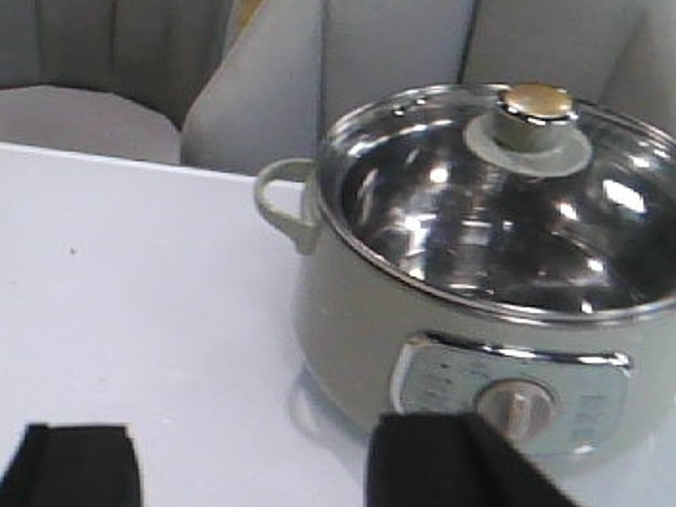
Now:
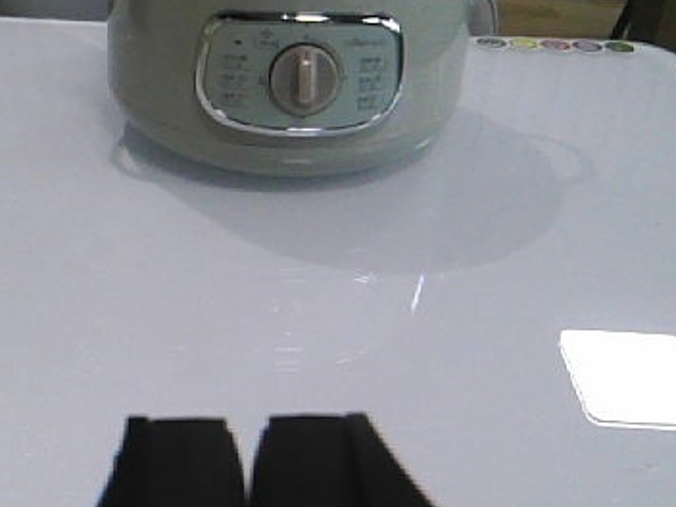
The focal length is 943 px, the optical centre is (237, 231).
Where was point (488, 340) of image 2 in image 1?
out of view
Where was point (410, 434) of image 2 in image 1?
out of view
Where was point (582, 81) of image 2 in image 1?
out of view
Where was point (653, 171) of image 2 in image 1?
out of view
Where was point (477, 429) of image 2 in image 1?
out of view
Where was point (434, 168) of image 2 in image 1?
[645, 462]
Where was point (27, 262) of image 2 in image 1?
out of view
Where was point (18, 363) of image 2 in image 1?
out of view
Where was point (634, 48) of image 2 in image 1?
out of view
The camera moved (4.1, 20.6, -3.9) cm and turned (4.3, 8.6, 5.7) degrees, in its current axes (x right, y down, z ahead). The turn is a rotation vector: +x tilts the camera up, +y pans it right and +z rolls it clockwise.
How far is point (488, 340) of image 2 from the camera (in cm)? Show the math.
Match in image 1: out of view, so can't triangulate
Estimated depth: about 47.6 cm
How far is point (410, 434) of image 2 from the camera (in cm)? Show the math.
Match in image 1: out of view, so can't triangulate
Estimated depth: about 41.3 cm
